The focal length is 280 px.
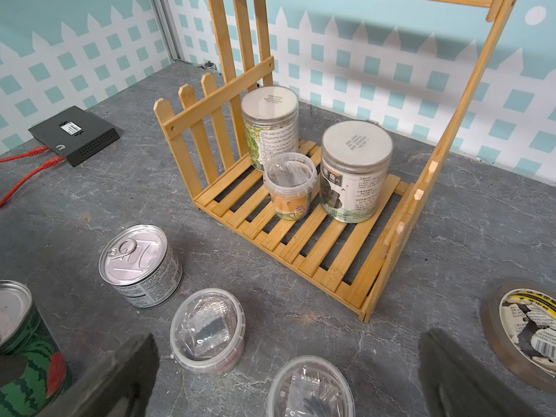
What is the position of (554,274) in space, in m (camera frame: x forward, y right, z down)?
(0.340, 0.345, 0.077)

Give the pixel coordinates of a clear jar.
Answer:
(310, 399)

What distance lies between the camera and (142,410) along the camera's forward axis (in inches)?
3.68

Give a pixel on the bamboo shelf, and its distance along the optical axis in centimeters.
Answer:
[326,252], 36.1 centimeters

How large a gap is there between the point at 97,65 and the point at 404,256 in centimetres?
80.2

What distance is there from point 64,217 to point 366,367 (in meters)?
0.487

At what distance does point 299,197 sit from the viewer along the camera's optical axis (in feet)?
1.149

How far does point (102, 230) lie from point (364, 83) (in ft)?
1.748

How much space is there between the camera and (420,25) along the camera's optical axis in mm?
438

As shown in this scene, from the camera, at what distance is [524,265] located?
0.350 m

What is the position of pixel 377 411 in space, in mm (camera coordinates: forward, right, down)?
(275, 97, 182)

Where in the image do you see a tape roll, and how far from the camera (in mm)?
(541, 336), 284 mm

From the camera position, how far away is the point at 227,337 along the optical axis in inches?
10.55

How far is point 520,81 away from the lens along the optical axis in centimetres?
40.5

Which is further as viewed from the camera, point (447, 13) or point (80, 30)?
point (80, 30)

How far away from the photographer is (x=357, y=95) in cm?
58.0

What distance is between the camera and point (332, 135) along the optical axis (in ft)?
1.135

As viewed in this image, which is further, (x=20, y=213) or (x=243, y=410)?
(x=20, y=213)

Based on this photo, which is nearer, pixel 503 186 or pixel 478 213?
pixel 478 213

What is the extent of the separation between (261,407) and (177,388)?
0.295 feet
